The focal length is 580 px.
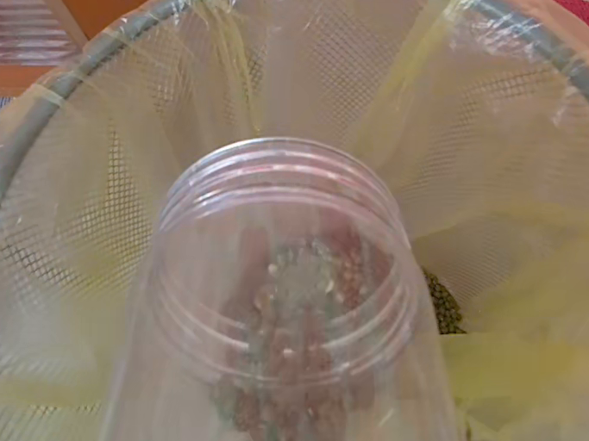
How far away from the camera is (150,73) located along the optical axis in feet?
0.793

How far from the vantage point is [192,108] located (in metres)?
0.267

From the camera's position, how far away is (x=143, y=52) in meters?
0.233

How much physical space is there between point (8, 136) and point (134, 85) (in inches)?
2.19

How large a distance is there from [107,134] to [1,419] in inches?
4.27

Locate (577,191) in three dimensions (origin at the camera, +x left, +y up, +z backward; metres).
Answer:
(-0.102, 0.011, -0.215)

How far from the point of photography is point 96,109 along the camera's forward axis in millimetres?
230

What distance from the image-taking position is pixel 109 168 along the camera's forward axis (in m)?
0.250

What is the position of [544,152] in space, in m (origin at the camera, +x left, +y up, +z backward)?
(-0.095, 0.026, -0.224)

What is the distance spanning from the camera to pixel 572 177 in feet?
0.706

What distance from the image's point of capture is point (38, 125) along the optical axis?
21.4 cm

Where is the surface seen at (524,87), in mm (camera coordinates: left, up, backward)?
(-85, 47, -216)

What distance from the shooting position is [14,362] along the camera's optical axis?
0.665 ft

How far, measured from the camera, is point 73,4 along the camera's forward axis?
0.914 feet
